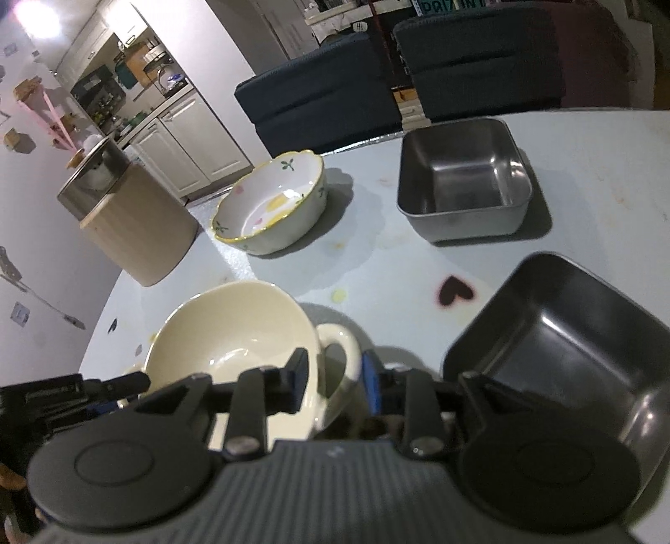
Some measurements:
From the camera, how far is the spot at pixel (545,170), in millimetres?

Roughly 237 millimetres.

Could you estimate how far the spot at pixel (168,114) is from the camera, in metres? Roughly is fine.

The depth is 1.86 metres.

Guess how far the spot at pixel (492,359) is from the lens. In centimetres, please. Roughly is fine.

The camera is 17 centimetres from the spot at pixel (492,359).

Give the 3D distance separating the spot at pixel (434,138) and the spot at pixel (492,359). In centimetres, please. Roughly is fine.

Around 22 centimetres, point to point.

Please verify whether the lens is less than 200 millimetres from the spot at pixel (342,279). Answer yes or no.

No

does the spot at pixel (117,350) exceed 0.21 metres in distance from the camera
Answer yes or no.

Yes

